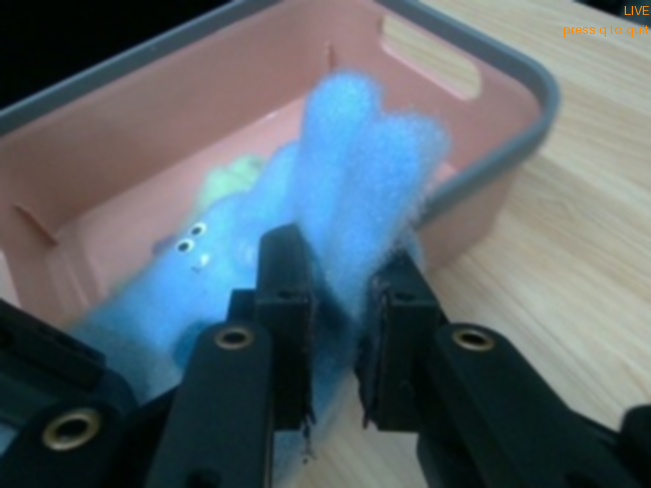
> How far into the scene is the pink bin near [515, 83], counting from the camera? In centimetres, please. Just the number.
23.6
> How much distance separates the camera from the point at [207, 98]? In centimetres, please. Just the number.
31.4
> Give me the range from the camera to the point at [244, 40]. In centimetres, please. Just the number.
30.4
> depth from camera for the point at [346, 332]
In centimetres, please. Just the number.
8.5
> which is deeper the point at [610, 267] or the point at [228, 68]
point at [228, 68]
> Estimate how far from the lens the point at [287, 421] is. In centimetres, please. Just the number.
7.4
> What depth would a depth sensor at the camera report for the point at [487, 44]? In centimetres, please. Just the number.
24.1
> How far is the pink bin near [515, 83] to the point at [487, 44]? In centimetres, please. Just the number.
2.5
